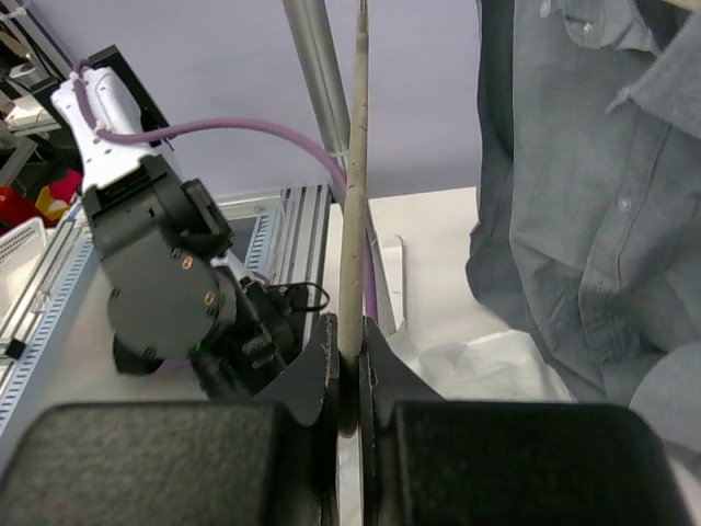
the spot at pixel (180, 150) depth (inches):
28.4
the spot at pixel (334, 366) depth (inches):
4.1
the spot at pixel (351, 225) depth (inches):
5.0
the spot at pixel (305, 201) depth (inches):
30.0
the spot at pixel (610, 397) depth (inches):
17.0
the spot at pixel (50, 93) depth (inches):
15.9
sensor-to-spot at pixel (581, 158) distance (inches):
13.0
